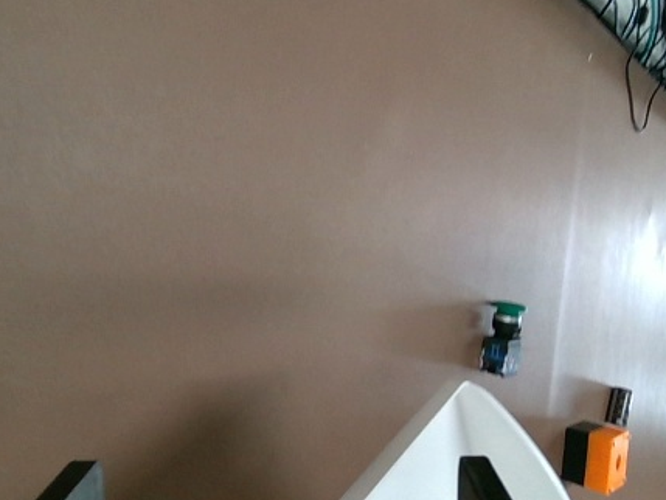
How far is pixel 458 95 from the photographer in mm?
586

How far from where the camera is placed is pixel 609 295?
946mm

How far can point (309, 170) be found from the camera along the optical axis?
1.467ft

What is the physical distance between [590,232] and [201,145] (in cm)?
66.7

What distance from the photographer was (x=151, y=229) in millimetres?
356

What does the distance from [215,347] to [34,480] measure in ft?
0.422

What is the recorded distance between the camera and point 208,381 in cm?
39.5

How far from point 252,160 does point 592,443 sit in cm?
66.6

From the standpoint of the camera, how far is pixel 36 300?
0.310m

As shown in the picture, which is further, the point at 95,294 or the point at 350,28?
the point at 350,28

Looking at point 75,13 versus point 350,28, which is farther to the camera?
point 350,28

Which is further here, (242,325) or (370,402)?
(370,402)

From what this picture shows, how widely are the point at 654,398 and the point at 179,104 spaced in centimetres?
114.5

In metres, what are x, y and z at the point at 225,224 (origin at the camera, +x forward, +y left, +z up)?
(0.396, 0.071, 0.017)

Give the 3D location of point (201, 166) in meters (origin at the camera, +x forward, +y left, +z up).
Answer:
(0.378, 0.083, 0.052)

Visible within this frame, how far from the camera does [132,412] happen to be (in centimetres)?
35.7

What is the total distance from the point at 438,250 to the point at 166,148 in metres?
0.305

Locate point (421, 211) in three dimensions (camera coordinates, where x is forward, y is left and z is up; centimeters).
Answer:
(55.5, -8.1, 3.5)

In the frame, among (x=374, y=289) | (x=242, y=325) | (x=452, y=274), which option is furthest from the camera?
(x=452, y=274)

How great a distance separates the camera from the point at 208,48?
37.5 cm

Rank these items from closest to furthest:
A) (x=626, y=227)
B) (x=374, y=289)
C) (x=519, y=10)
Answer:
(x=374, y=289) → (x=519, y=10) → (x=626, y=227)

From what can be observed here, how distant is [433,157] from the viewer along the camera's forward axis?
0.563 metres

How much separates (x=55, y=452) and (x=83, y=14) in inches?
9.32
